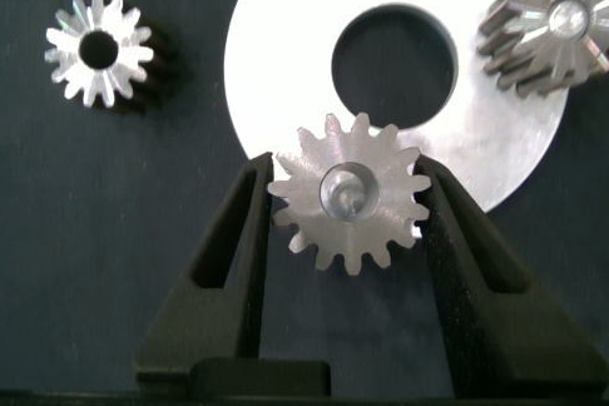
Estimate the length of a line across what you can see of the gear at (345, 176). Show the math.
Physical size ≈ 3.7 cm
Opposite edges: (331, 114), (364, 253)
Size in the image = √((364 − 331)² + (253 − 114)²) = 143 px
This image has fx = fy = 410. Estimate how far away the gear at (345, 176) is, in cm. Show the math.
Depth = focal length × physical size / size in the image = 410 × 3.7 / 143 = 10.6 cm
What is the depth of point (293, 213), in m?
0.106
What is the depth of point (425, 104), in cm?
16.9
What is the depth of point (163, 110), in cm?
17.4
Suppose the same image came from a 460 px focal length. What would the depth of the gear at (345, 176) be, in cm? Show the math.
Depth = focal length × physical size / size in the image = 460 × 3.7 / 143 = 11.9 cm
